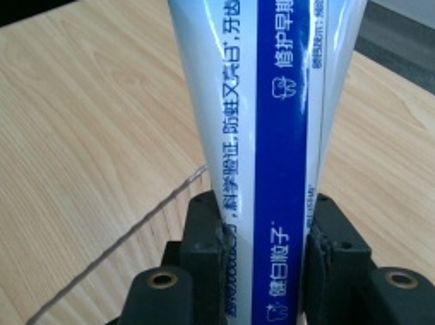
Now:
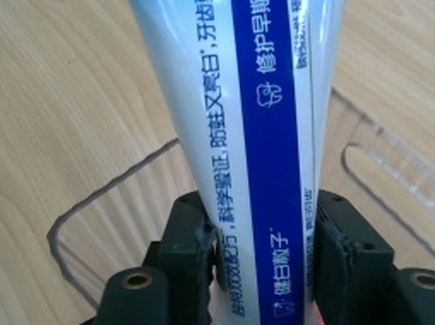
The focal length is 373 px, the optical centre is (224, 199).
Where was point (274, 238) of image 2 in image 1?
moved
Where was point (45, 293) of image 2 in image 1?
out of view
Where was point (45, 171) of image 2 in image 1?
[24, 243]
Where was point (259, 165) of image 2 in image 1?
moved
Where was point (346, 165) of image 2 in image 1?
hidden
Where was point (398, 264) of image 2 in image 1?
hidden
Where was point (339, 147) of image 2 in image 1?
hidden
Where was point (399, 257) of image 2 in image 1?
hidden
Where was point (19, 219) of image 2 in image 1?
out of view
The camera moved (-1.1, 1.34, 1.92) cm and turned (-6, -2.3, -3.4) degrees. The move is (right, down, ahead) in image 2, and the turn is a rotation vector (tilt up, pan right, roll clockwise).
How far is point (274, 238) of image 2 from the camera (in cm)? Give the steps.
In image 1: it moved, so can't triangulate
Estimated depth ≈ 8.2 cm
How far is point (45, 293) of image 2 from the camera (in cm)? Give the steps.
In image 1: out of view, so can't triangulate
Estimated depth ≈ 19.5 cm
